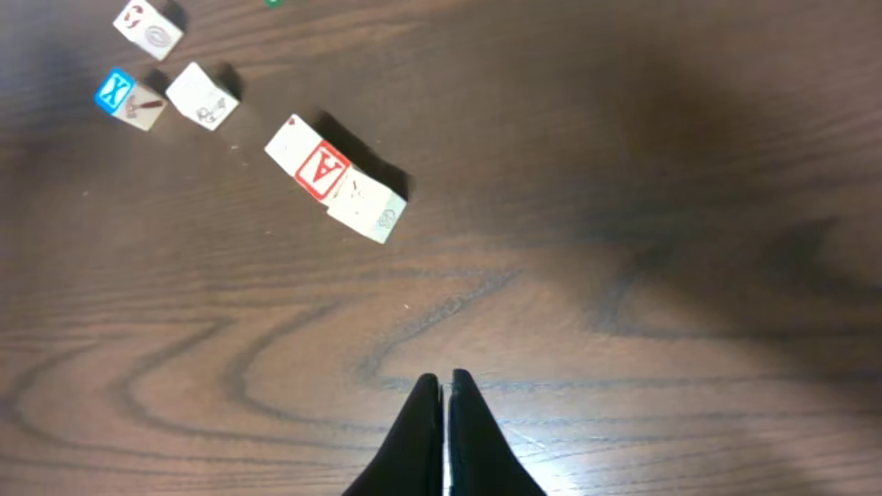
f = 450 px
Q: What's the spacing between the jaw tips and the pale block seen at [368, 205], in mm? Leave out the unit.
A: 176
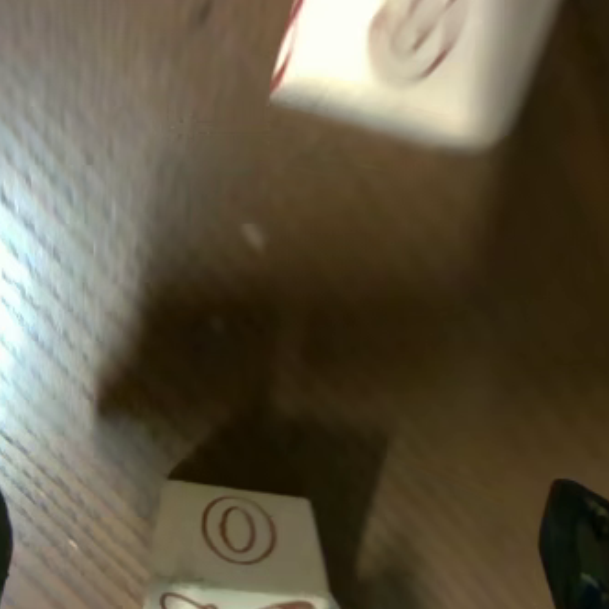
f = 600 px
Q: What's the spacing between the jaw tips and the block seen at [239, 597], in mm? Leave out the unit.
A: 12
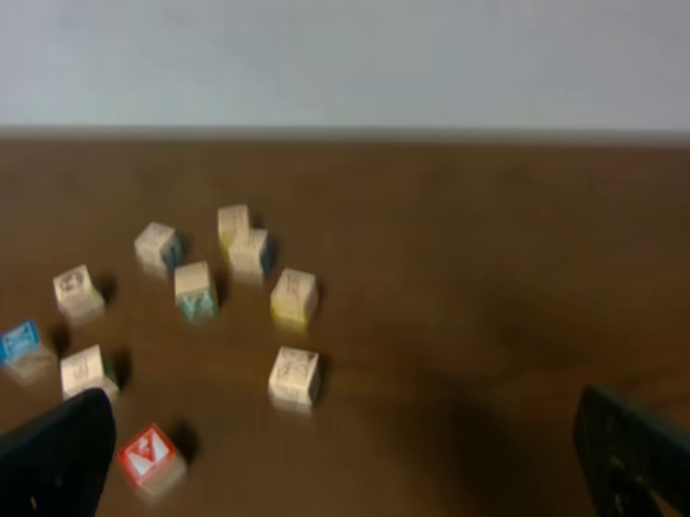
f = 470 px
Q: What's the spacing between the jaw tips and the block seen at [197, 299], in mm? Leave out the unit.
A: 319
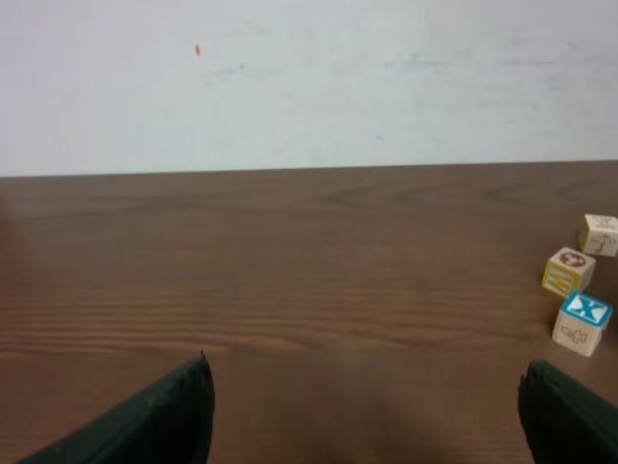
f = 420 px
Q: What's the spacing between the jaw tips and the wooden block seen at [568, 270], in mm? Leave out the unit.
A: 300
